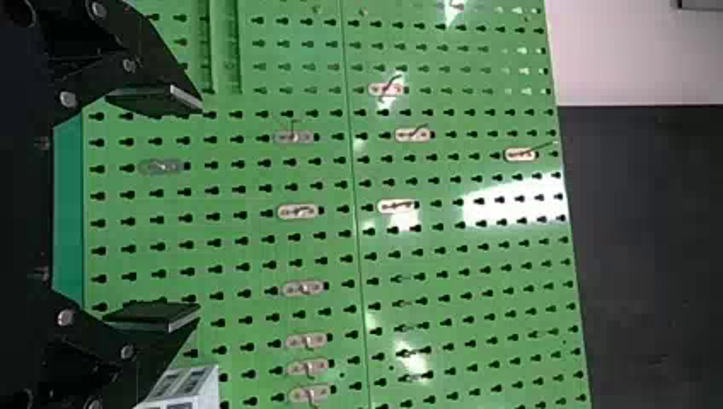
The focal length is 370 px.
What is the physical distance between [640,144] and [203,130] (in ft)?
3.441

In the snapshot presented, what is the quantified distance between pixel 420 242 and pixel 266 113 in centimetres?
41.1

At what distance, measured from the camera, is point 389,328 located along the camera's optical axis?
73.1cm

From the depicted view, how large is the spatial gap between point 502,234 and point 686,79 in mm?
747

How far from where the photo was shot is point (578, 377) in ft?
2.653

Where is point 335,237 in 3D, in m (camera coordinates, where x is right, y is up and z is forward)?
(-0.050, -0.061, 0.728)

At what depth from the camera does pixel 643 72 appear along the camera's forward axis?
984 millimetres

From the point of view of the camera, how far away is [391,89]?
78.1 centimetres

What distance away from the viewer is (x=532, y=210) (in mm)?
811

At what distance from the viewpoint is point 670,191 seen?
0.947 m

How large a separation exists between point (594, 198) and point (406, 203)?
19.70 inches

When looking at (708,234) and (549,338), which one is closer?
(549,338)

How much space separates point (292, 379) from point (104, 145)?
1.824ft

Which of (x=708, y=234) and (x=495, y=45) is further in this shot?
(x=708, y=234)

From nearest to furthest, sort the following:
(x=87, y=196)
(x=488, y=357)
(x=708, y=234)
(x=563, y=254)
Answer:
(x=87, y=196) < (x=488, y=357) < (x=563, y=254) < (x=708, y=234)

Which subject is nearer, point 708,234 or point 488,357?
point 488,357

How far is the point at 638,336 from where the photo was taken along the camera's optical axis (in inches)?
35.55

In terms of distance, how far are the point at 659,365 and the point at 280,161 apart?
3.412 feet

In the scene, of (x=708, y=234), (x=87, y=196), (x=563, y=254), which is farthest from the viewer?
(x=708, y=234)

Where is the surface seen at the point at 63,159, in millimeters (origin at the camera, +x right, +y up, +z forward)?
(-522, 84, 641)

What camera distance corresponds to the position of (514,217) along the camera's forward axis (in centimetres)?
80.2

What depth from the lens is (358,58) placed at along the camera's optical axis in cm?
77.5

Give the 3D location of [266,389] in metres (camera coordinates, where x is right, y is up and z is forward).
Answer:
(-0.174, -0.339, 0.679)
